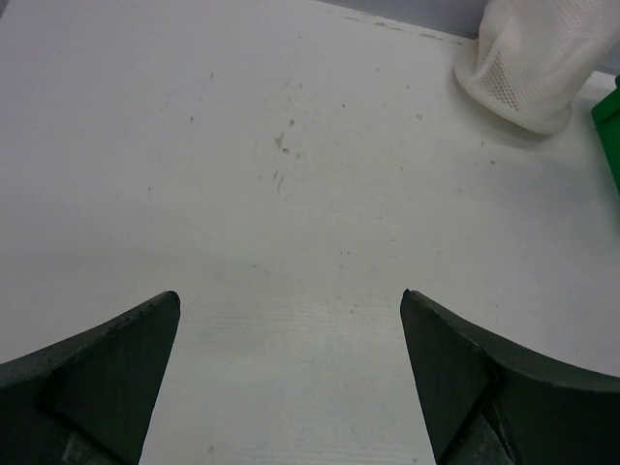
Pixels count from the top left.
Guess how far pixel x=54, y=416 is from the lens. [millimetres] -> roughly 74 millimetres
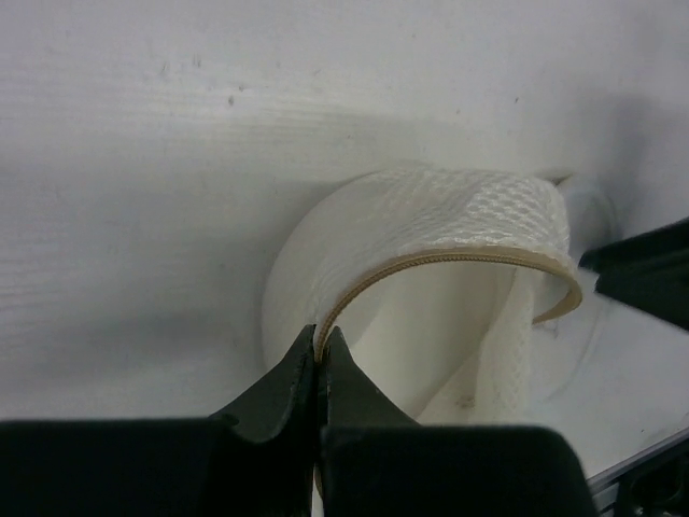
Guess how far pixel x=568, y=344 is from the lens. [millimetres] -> roughly 316 millimetres
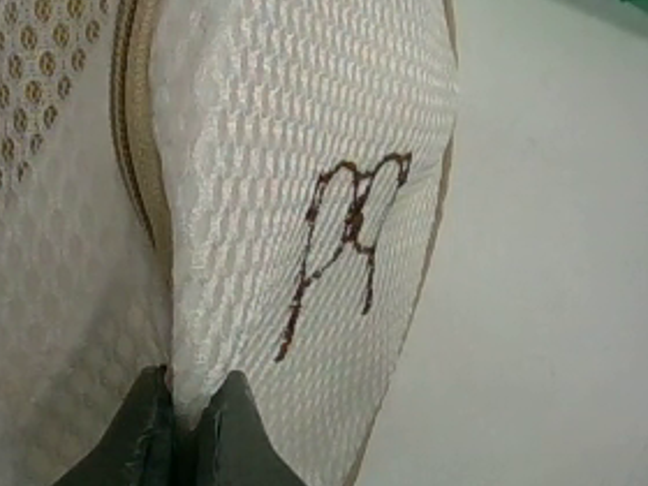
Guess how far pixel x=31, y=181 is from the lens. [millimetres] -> roughly 131 millimetres
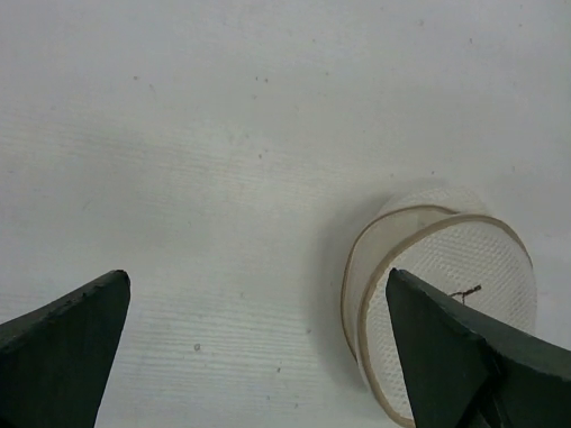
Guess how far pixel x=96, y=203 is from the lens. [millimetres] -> roughly 284 millimetres
